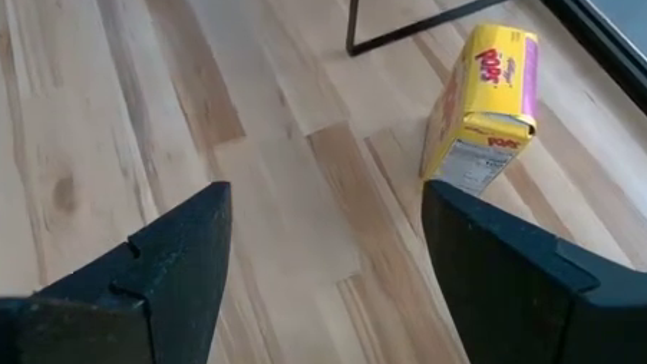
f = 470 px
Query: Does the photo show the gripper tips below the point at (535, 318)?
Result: No.
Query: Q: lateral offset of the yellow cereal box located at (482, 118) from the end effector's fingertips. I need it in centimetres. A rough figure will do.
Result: Right 10 centimetres.
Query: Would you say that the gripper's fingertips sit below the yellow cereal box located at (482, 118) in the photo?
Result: Yes.
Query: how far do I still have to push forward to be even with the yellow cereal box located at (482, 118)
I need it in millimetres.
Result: 148 millimetres.
